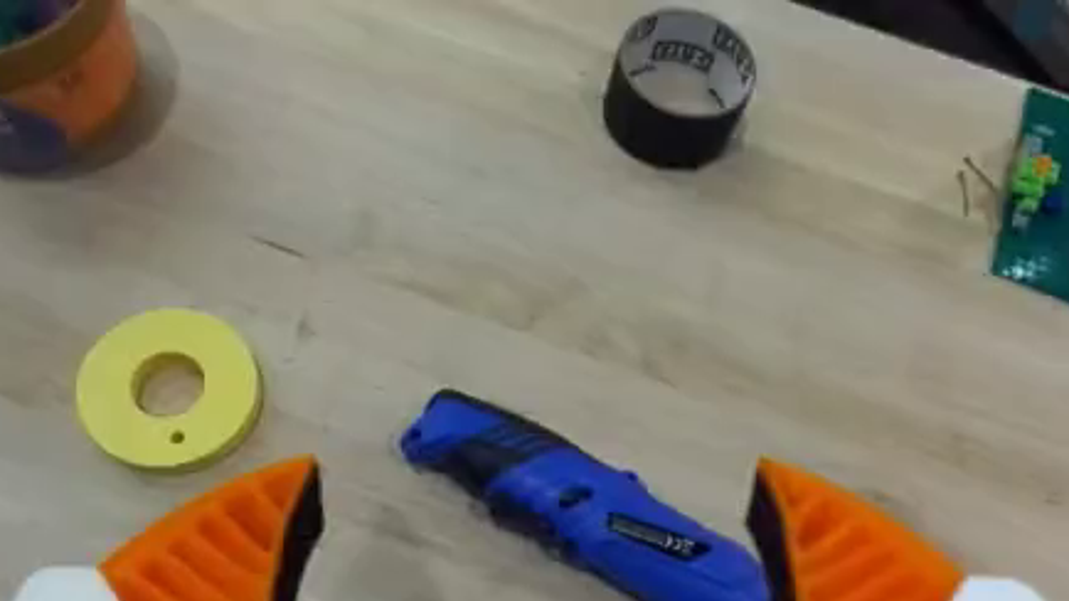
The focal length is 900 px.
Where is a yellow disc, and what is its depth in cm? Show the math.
Location: (158, 442)
Edges: (77, 389), (259, 389)
Size in the image = 259 - 77 = 182 px
Real size ~ 9.0 cm
Distance from the camera = focal length * real size / size in the image = 900 * 9.0 / 182 = 44.5 cm
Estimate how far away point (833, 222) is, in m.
0.558
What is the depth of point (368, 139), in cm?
54.5
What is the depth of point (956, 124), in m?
0.597
